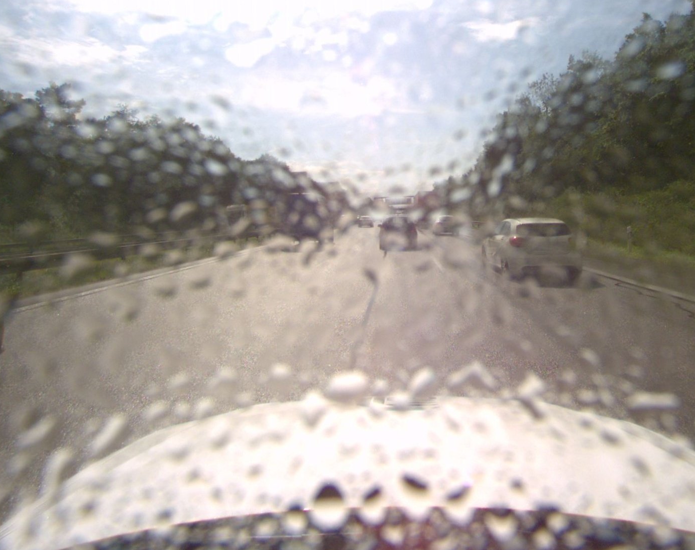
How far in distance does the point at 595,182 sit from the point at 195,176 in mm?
62260

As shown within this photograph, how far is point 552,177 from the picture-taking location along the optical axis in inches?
1765

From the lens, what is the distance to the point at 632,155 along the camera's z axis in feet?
92.2

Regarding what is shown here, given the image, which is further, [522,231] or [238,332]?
[522,231]

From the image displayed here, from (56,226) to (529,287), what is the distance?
4932 centimetres

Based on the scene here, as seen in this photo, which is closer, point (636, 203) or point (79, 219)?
point (636, 203)

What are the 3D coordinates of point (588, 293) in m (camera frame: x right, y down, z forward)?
(4.61, 0.36, 9.01)

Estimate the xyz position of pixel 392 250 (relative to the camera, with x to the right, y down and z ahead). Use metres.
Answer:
(2.07, -1.11, 21.37)

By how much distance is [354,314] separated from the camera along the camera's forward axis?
24.9ft

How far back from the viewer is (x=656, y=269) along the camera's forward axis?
12070 millimetres

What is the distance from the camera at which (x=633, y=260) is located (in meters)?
14.6

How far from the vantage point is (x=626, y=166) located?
1260 inches

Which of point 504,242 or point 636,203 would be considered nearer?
point 504,242

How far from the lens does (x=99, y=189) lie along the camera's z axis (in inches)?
2552

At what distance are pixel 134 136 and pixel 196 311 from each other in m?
63.1

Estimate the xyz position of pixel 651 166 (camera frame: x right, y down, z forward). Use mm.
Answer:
(19612, -6787, 29101)

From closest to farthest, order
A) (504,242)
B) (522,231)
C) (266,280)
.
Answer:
1. (522,231)
2. (504,242)
3. (266,280)

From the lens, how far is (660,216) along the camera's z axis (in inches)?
827

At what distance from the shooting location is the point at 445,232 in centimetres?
3515

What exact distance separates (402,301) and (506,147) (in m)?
64.4

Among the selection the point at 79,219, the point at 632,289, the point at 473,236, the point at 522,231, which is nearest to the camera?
the point at 632,289

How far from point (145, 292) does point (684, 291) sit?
35.9 ft

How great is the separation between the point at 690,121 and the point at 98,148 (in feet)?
216
